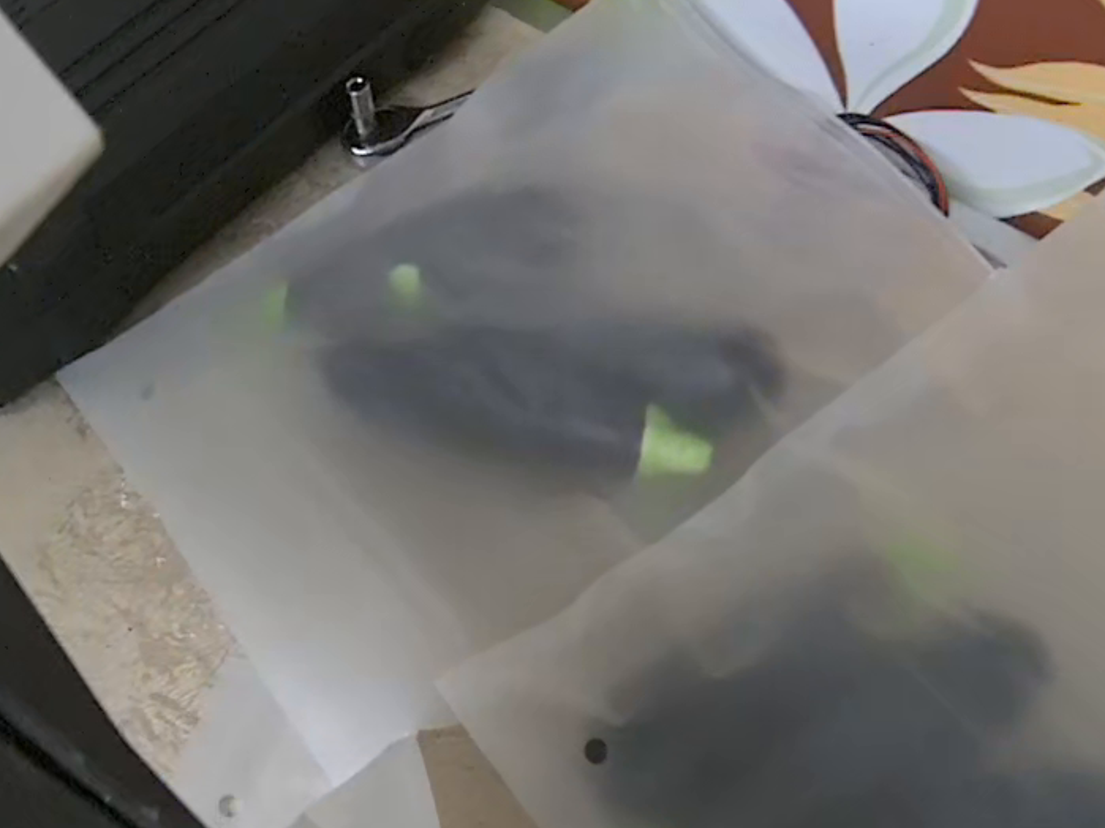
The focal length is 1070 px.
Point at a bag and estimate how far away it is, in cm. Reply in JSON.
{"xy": [505, 356], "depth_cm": 42.5}
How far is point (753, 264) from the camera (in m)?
0.440
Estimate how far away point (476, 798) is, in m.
0.383
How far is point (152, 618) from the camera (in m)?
0.432
